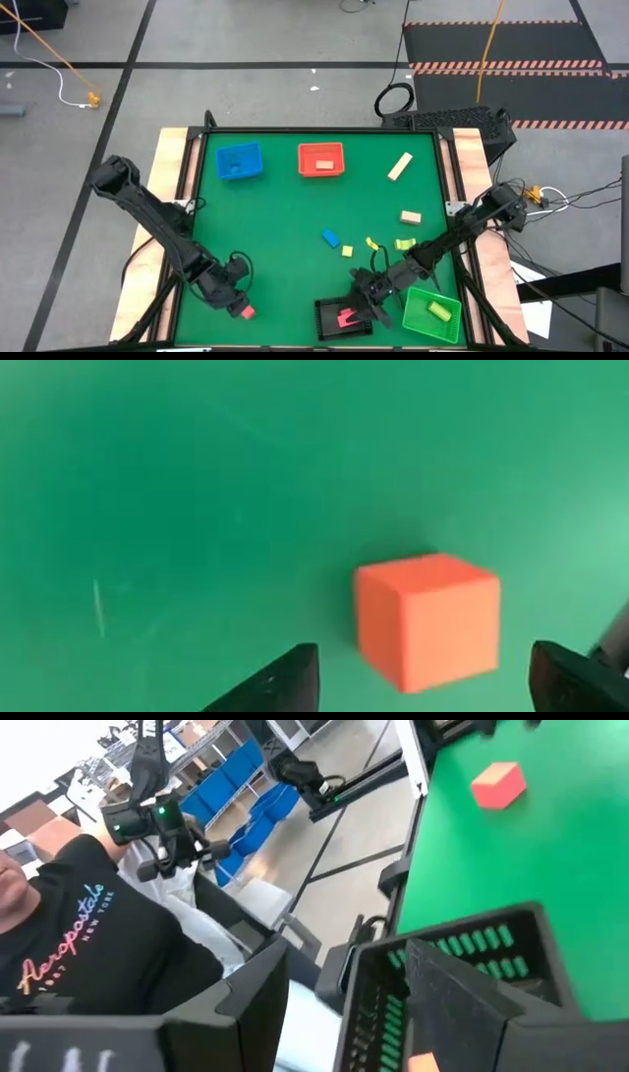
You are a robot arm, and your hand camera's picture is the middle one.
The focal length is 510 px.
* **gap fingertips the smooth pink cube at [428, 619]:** 3 centimetres
